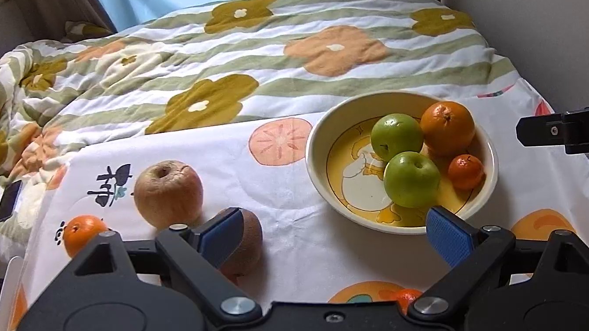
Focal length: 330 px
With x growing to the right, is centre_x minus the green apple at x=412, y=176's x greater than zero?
no

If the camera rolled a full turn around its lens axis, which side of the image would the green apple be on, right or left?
right

